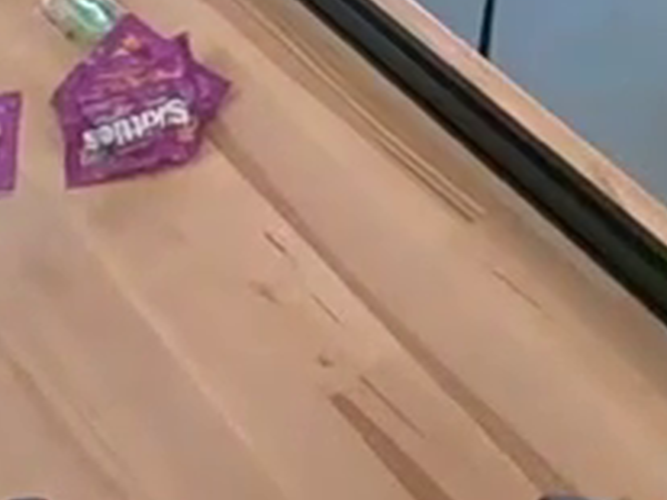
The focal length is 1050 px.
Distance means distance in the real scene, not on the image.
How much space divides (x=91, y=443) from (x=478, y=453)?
181 millimetres

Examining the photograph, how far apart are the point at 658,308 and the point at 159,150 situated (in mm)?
265

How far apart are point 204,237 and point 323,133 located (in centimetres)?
8.6

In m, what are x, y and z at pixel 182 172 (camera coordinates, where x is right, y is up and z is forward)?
(-0.083, 0.041, 0.565)

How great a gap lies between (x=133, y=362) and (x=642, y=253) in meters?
0.246

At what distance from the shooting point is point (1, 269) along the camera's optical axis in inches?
21.40

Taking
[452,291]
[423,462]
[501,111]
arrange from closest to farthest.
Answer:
1. [423,462]
2. [452,291]
3. [501,111]

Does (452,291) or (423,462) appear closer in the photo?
(423,462)

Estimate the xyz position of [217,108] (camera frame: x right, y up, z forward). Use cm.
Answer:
(-6.6, 7.7, 58.5)

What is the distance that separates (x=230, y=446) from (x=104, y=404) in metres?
0.068

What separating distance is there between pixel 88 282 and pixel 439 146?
0.638 ft

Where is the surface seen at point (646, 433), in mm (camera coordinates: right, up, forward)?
(135, -81, 467)

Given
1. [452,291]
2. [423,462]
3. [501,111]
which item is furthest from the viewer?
[501,111]

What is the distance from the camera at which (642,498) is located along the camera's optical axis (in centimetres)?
45.2

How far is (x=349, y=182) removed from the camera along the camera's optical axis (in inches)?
21.70

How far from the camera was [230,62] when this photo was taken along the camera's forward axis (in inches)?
23.67

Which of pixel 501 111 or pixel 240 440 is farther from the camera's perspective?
pixel 501 111

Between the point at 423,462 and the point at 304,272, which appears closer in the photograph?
the point at 423,462

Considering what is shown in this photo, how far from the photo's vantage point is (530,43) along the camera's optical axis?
5.700 feet

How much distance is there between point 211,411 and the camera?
19.29 inches

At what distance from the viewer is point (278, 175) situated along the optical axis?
1.827ft

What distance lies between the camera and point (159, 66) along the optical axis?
585mm

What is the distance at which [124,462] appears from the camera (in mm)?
480
